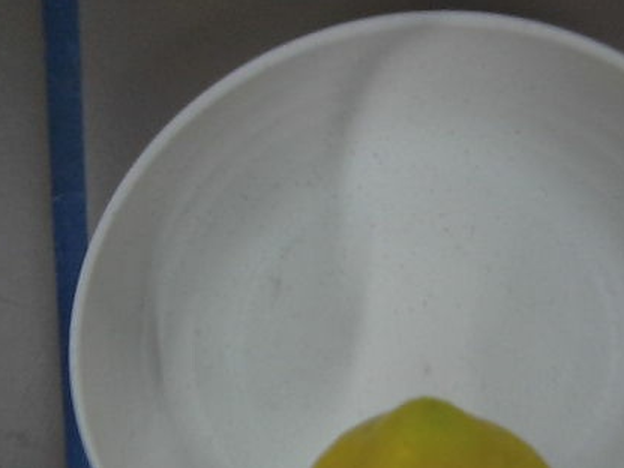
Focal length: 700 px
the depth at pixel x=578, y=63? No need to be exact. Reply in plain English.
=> That's 7 inches.
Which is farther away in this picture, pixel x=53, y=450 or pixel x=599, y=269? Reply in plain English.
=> It would be pixel x=53, y=450.
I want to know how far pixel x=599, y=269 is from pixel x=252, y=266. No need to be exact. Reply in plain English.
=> Best guess: 4 inches.
